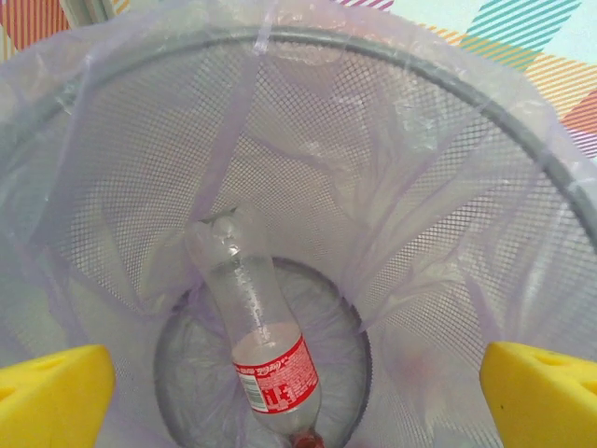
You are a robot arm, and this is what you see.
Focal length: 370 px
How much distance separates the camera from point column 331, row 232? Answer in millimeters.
~312 mm.
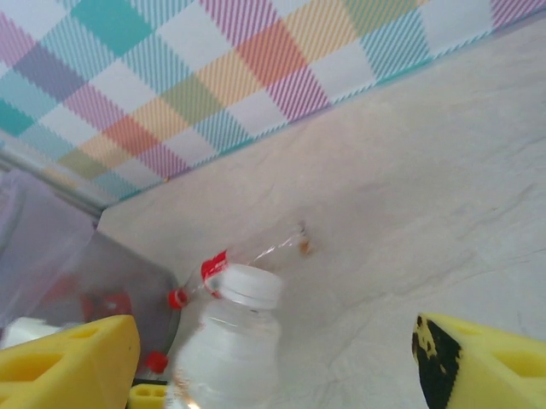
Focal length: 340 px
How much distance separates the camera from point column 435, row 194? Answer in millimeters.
~407 mm.
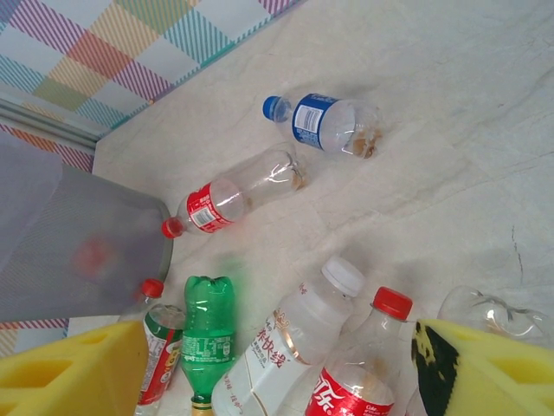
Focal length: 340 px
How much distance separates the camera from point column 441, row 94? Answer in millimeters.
~334 mm.
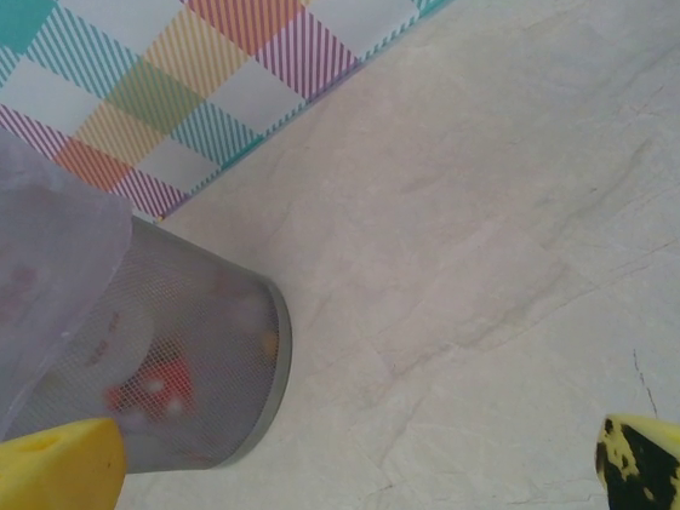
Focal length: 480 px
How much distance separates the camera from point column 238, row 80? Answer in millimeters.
~579 mm.
